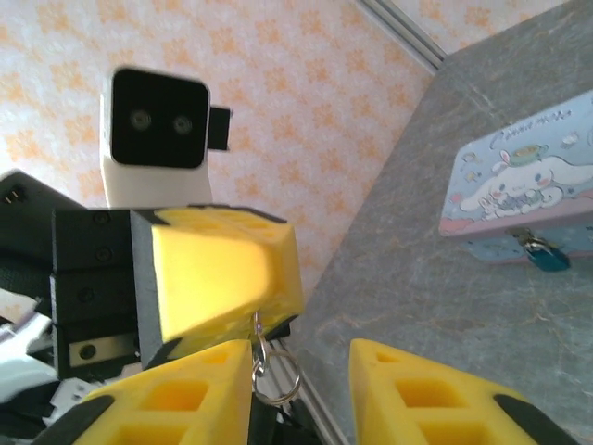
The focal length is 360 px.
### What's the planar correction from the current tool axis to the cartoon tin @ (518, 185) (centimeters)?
Move the gripper 21 centimeters right and 5 centimeters down.

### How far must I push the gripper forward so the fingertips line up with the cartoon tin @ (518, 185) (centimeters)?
25 centimeters or so.

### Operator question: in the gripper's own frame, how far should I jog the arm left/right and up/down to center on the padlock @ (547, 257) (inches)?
The in-plane displacement from the gripper axis to the padlock @ (547, 257) amounts to 9 inches right and 4 inches down.

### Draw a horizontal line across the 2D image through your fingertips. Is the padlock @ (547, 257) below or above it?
In the 2D image, the padlock @ (547, 257) is above the fingertips.

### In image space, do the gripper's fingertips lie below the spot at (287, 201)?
Yes.

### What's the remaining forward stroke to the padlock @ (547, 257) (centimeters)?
About 22 centimeters along the axis.

